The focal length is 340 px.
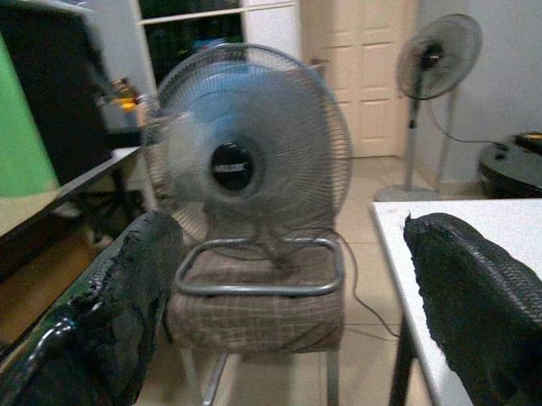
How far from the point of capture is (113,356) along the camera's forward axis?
0.06 m

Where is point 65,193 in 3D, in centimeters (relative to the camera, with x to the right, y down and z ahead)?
(-38.4, -1.1, 63.8)

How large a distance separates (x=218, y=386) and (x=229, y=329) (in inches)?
13.35

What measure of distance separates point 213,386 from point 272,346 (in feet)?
1.08

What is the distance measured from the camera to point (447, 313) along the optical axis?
0.08 metres

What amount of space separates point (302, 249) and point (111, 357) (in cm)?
80.9

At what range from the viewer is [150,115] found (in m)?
0.68

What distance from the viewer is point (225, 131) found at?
0.62 m

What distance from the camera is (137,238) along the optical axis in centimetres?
7.8

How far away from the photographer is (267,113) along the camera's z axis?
0.61 m

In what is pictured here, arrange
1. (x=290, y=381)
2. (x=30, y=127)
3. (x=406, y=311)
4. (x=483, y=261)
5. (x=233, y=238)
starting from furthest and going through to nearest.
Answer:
1. (x=290, y=381)
2. (x=233, y=238)
3. (x=30, y=127)
4. (x=406, y=311)
5. (x=483, y=261)

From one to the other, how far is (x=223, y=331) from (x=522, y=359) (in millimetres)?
718

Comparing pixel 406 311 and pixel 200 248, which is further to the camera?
pixel 200 248

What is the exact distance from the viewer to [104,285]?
6.2 cm

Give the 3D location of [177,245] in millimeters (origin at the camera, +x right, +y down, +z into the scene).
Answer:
(-27, 13, 100)

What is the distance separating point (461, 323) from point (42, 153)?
0.70 metres

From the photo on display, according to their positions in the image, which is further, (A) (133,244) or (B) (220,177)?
(B) (220,177)

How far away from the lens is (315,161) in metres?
0.63

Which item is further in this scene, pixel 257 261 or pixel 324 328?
pixel 257 261

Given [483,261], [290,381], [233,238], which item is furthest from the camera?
[290,381]

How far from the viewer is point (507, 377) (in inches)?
2.46

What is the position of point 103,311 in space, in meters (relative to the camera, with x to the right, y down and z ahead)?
(-0.029, 0.020, 0.060)

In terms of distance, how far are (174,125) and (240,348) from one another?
0.48m
